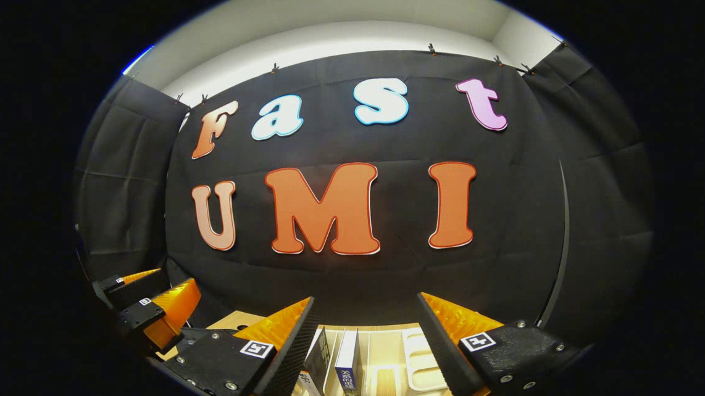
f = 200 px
Tell me the depth offset from pixel (458, 243) to pixel (316, 79). Measure in cm. Number only. 8.7
Report the depth value at pixel (505, 123). Measure in cm. Number only. 52.3
What's the depth of pixel (475, 308) in this frame (cm)? Number only. 56.1
What's the depth to pixel (421, 272) (cm)? Number only. 57.7
What's the depth to pixel (323, 297) (cm)? Number only. 62.6
If you stretched a string from pixel (458, 243) straight to pixel (316, 79), how long would it be (cm)? Number only. 85.2
How far would I have to move to get from pixel (421, 272) to pixel (457, 171) in a straight line (cm)? Number only. 38.8
Please tell me the depth of pixel (457, 171) as seen from the camera. Measure in cm. Number only. 54.5
